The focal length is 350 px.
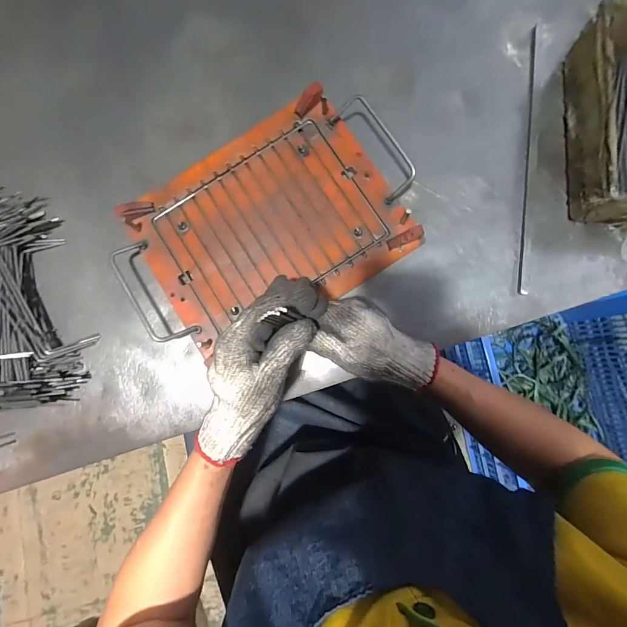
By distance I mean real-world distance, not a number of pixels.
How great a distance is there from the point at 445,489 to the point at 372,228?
29.2cm

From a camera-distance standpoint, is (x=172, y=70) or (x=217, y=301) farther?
(x=172, y=70)

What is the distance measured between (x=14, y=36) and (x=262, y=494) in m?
0.733

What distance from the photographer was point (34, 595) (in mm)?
1083

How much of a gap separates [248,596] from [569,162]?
577mm

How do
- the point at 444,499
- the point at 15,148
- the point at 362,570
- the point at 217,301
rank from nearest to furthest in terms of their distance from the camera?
the point at 362,570 → the point at 444,499 → the point at 217,301 → the point at 15,148

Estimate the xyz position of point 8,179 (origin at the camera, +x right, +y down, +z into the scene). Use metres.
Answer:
(-0.421, -0.184, 0.476)

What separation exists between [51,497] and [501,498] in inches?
54.39

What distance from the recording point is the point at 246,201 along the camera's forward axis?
17.31 inches

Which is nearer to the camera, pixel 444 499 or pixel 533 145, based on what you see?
pixel 444 499

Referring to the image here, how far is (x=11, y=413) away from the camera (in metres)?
0.437

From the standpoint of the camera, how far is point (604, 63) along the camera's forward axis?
1.253 feet

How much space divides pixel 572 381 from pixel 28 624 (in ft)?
6.029

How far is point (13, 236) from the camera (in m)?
0.442

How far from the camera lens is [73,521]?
111.7 cm

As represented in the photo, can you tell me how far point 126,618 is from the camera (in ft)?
0.927

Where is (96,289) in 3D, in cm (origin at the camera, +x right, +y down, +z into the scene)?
(-28.6, -3.2, 45.5)

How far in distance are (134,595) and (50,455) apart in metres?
0.236

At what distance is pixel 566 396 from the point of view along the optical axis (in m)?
1.041

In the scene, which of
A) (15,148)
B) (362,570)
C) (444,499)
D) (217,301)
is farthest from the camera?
(15,148)

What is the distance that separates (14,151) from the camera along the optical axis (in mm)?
487

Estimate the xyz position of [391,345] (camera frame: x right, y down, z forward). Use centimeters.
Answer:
(7.3, 3.0, 32.2)

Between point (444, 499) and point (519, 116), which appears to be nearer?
point (444, 499)
